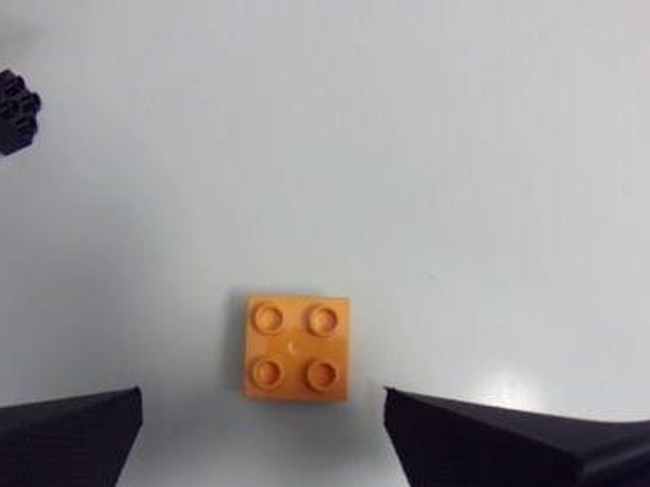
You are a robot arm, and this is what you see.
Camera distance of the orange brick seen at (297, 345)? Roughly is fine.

It's roughly 0.12 m from the lens.

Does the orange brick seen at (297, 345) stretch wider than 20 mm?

Yes

